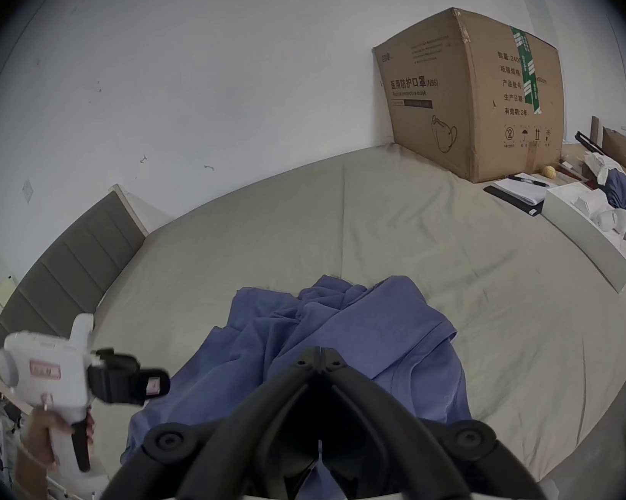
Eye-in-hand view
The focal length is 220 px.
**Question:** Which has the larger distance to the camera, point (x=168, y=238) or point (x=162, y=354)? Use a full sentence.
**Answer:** In terms of distance to the camera, between point (x=168, y=238) and point (x=162, y=354) the larger belongs to point (x=168, y=238).

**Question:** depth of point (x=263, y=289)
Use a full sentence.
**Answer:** Along the camera's viewing axis, point (x=263, y=289) is 14.8 inches out.

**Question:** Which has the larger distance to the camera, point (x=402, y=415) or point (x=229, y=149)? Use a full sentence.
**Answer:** When point (x=402, y=415) and point (x=229, y=149) are compared by camera distance, the farther is point (x=229, y=149).

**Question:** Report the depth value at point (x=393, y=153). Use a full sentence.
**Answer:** Point (x=393, y=153) sits 32.0 inches from the camera.

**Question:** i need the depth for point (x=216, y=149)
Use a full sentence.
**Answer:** Point (x=216, y=149) appears at a camera distance of 36.2 inches.

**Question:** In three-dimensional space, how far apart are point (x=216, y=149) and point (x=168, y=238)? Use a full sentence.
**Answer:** The Euclidean distance from point (x=216, y=149) to point (x=168, y=238) measures 18.6 inches.

